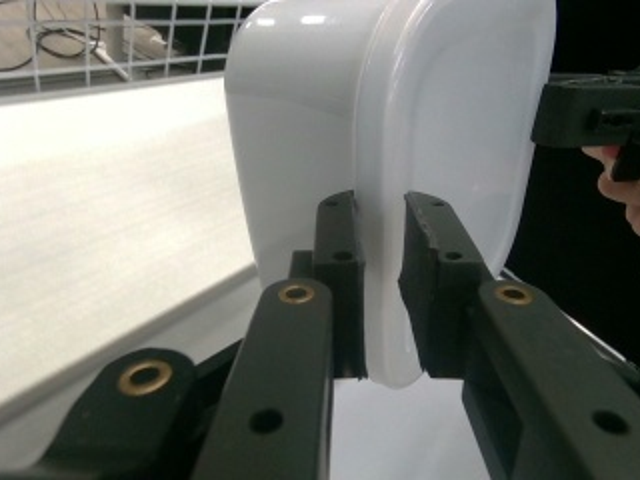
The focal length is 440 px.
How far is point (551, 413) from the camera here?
4.8 centimetres

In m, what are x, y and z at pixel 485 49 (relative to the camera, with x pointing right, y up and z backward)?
(0.057, 0.066, -0.146)

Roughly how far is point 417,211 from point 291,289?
39 mm

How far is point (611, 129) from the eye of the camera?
160 millimetres

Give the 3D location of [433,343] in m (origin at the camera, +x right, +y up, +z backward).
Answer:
(0.022, -0.020, -0.082)

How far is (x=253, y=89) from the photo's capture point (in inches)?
5.75

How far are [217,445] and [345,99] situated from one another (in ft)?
0.302

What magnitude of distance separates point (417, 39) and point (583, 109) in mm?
93

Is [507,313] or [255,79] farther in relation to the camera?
[255,79]

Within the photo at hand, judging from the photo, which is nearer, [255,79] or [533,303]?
[533,303]

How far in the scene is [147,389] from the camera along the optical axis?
5.9 centimetres

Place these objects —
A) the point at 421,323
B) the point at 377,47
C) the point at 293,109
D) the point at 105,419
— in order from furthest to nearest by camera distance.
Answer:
the point at 293,109, the point at 377,47, the point at 421,323, the point at 105,419

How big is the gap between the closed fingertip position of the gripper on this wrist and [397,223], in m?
0.015

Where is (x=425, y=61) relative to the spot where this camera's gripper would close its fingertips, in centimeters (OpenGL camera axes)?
(1.5, 4.3, -0.6)

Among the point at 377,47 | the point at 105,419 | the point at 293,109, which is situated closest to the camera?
the point at 105,419

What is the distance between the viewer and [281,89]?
134mm

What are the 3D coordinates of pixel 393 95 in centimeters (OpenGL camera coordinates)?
(1.8, 3.5, -10.5)

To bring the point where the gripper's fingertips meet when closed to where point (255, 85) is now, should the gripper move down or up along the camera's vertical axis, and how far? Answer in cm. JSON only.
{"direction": "up", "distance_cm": 4.7}

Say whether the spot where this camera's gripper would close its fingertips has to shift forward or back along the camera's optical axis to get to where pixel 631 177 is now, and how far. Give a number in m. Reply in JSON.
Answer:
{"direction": "forward", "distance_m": 0.097}

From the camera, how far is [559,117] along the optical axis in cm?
16.0

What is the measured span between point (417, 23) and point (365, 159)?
0.035 m

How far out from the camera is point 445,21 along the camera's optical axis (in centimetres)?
11.7

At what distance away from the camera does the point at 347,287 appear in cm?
8.0

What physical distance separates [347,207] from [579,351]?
5.9 centimetres

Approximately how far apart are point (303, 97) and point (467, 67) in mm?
61

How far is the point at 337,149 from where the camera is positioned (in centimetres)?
12.5

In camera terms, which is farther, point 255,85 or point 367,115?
point 255,85
